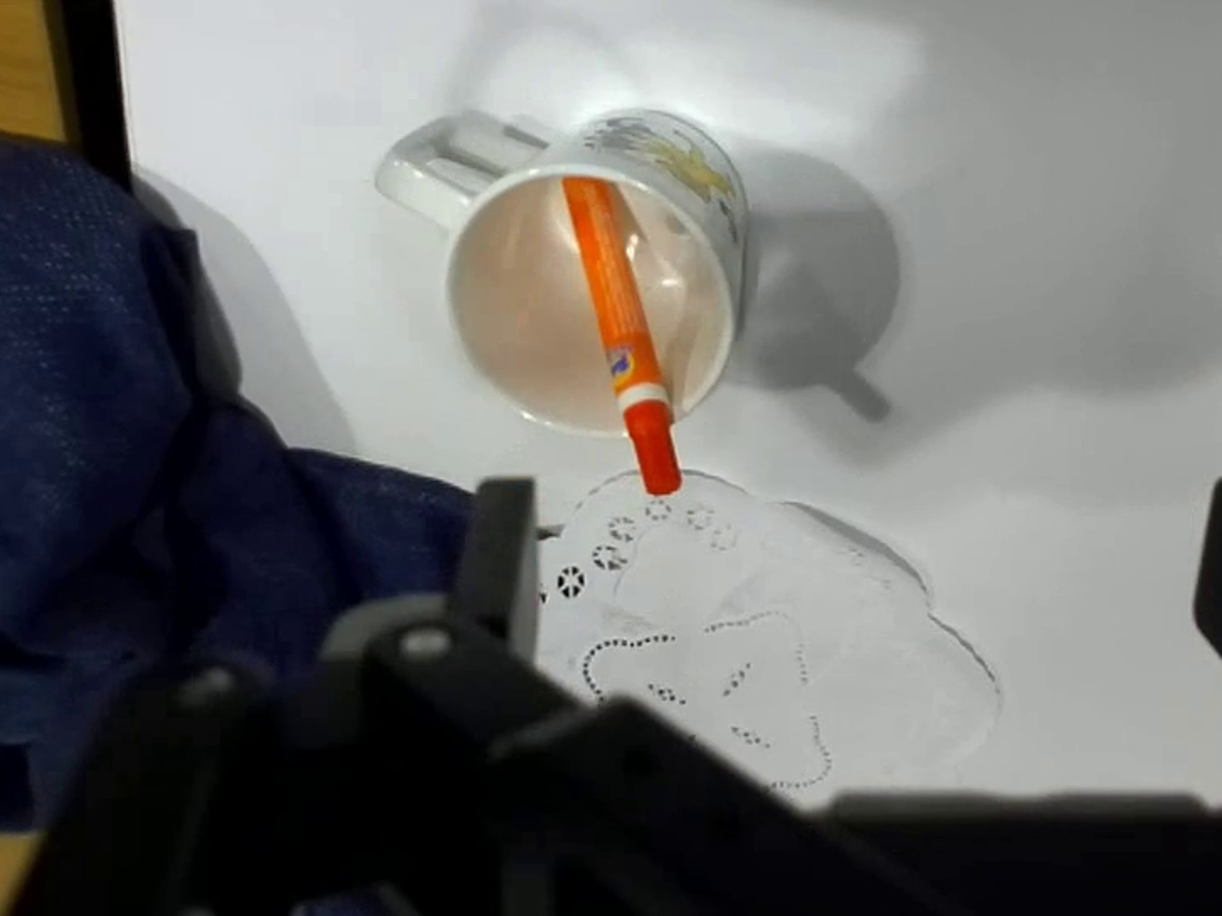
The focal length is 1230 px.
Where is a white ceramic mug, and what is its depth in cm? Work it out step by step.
Location: (441, 173)
Edges: (562, 136), (565, 430)
Size in the image = sqrt((565 - 562)^2 + (430 - 136)^2) = 294 px
Physical size ≈ 9.8 cm
Depth = focal length * physical size / size in the image = 1230 * 9.8 / 294 = 41.0 cm
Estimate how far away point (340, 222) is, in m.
0.494
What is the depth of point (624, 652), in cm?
54.3
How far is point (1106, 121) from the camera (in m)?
0.412
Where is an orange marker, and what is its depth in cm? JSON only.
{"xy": [619, 311], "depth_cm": 40.6}
